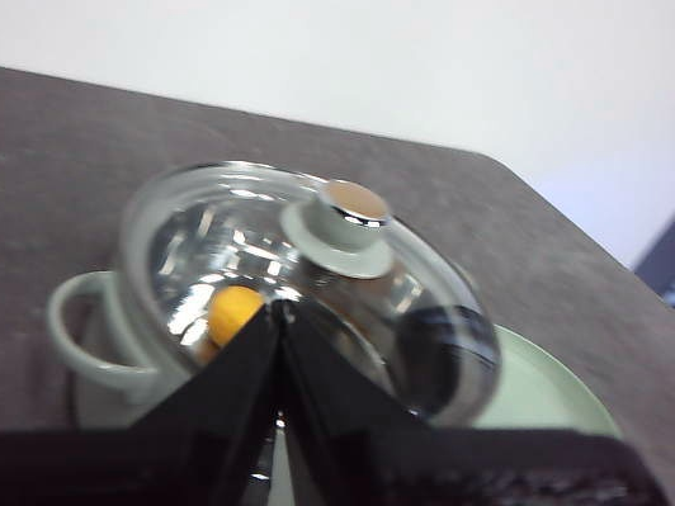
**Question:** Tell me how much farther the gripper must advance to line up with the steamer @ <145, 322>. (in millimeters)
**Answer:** It's 124 mm.

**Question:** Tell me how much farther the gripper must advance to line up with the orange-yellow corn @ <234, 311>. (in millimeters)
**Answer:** It's 199 mm.

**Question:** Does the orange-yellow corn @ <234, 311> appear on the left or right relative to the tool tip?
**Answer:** Left, as far as I can tell.

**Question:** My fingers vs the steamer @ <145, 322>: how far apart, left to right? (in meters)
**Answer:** For the steamer @ <145, 322>: 0.064 m left.

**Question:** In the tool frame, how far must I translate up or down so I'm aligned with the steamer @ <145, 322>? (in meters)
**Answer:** Shift 0.079 m down.

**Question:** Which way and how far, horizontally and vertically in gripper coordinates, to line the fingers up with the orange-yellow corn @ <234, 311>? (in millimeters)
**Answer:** Shift 28 mm left and 118 mm down.

